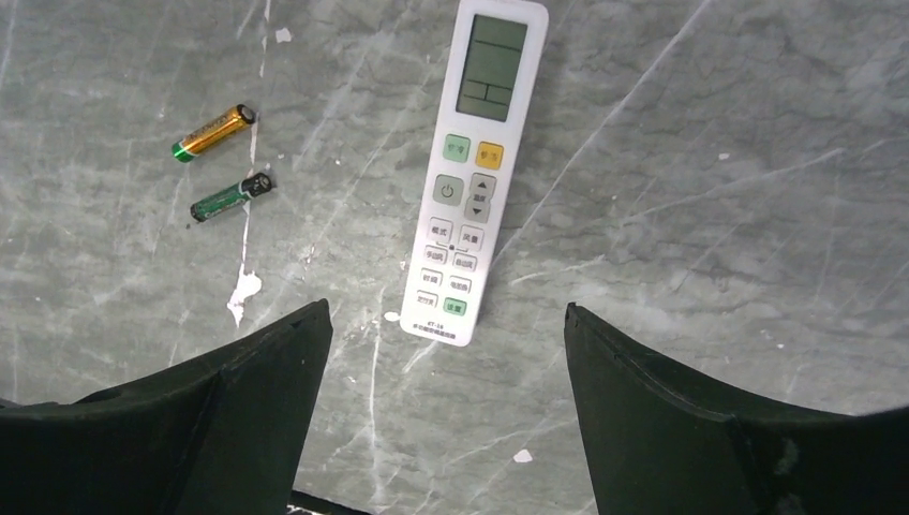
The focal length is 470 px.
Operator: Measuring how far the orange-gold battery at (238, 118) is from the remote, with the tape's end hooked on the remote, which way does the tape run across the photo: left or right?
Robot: left
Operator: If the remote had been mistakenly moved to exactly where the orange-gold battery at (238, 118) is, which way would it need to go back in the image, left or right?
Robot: right
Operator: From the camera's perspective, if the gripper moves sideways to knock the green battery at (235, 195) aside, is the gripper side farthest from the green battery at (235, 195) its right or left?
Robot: right
